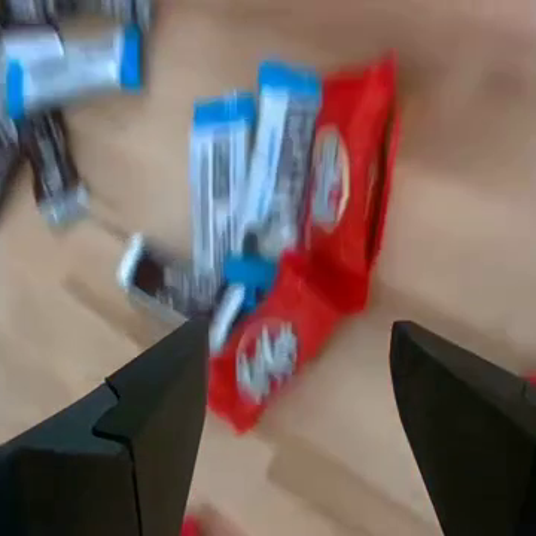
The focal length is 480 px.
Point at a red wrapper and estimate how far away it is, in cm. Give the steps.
Pixel: (279, 337)
Endpoints: (248, 429), (395, 68)
Span in pixels = √((395 − 248)² + (429 − 68)²) = 390 px
Physical span ≈ 15.9 cm
Depth = focal length × physical span / span in pixels = 480 × 15.9 / 390 = 19.6 cm
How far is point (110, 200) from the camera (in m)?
0.263
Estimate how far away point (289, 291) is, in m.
0.187
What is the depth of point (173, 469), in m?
0.075
